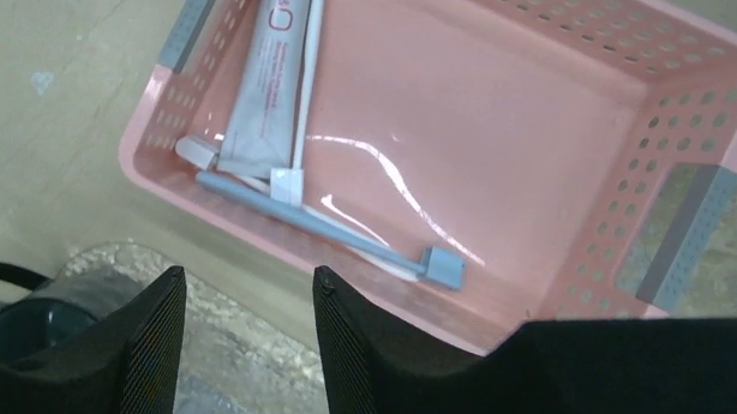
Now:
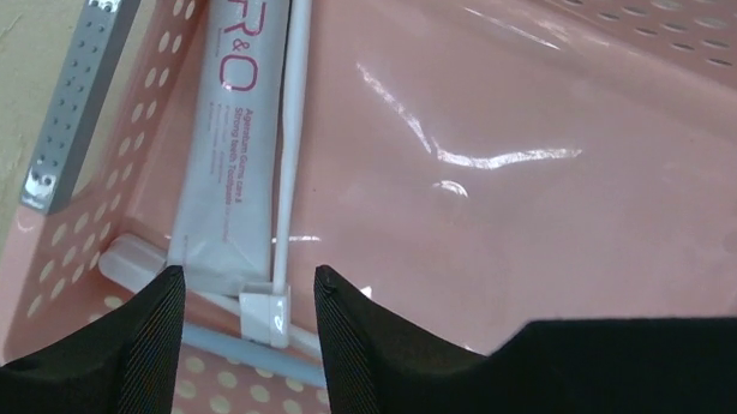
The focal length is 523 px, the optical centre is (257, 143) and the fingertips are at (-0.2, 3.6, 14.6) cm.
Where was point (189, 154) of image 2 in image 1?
[242, 75]
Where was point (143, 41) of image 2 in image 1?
out of view
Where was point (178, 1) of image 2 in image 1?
out of view
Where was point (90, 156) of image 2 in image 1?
[194, 51]
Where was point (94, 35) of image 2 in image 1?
out of view
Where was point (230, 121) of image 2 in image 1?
[273, 49]
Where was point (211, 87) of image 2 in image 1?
[263, 27]
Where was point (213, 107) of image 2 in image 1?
[262, 40]
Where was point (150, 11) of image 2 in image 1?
out of view
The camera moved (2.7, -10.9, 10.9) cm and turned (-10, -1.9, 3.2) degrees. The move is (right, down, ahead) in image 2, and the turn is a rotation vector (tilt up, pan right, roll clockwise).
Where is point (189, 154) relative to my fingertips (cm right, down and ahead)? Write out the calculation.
Same point in image 1: (242, 75)
Lens distortion: small
Without the rotation = (242, 75) rotated by (10, 1.9, -3.2) degrees = (253, -20)
Shift in y = -20 - 154 = -174 px
Pixels from centre = -20 - 143 = -163 px
Depth = (focal length * move down - pixels from centre * move ahead) / shift = (523 * (-10.9) - (-163) * 10.9) / (-174) = (-5700.7 - (-1776.7)) / (-174) = -3924 / (-174) = 22.6 cm
Right of the camera = (x - centre x) * depth / focal length = (189 - 257) * 22.6 / 523 = -2.9 cm
Down from the camera = (y - centre y) * depth / focal length = (154 - 143) * 22.6 / 523 = 0.5 cm
From the fingertips = (right, down, depth) - fingertips = (-2.9, 0.5, 22.6) - (-0.2, 3.6, 14.6) = (-2.7, -3.1, 8.0) cm
Between the fingers? no
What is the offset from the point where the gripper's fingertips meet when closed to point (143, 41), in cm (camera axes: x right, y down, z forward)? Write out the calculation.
Same point in image 1: out of view, so can't triangulate
Depth by eye: about 17.8 cm
Right of the camera = (x - centre x) * depth / focal length = (143 - 257) * 17.8 / 523 = -3.9 cm
Down from the camera = (y - centre y) * depth / focal length = (41 - 143) * 17.8 / 523 = -3.5 cm
From the fingertips = (right, down, depth) - fingertips = (-3.9, -3.5, 17.8) - (-0.2, 3.6, 14.6) = (-3.7, -7.1, 3.2) cm
Between the fingers? no
